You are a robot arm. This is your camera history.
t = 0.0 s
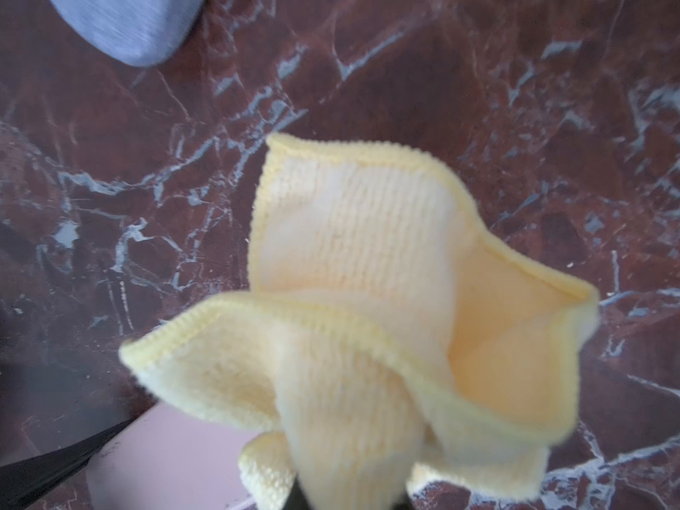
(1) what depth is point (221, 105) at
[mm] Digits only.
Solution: 152
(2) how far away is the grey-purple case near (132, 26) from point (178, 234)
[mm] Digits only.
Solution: 94
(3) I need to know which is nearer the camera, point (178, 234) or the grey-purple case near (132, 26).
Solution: grey-purple case near (132, 26)
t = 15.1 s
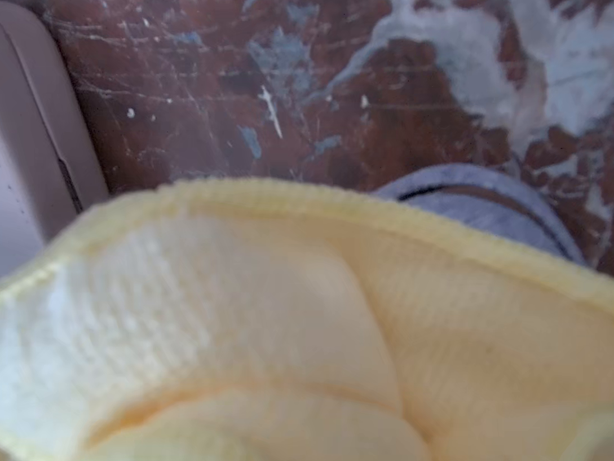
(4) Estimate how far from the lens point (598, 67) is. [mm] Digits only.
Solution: 67
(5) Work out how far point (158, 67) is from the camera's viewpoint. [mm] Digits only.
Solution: 124
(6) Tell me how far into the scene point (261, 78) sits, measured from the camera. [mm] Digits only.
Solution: 107
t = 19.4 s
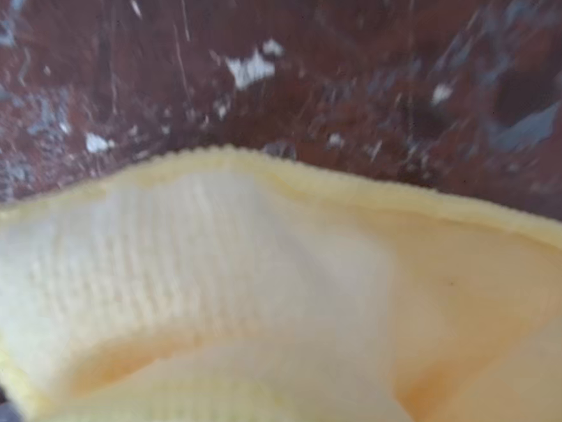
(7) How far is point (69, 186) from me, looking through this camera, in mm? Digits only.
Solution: 138
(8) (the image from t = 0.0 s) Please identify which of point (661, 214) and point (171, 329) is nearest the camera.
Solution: point (171, 329)
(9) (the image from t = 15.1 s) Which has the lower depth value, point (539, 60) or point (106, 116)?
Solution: point (539, 60)
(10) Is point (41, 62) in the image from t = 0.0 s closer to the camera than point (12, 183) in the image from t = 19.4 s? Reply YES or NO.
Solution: NO.
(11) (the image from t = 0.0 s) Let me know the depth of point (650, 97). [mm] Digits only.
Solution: 117
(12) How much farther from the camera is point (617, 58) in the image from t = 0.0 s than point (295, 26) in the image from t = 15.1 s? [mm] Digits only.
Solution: 20
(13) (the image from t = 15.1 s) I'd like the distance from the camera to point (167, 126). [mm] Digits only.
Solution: 132
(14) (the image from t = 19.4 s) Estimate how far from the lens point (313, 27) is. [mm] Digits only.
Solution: 120
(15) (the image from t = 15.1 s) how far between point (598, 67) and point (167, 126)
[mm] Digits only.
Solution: 117
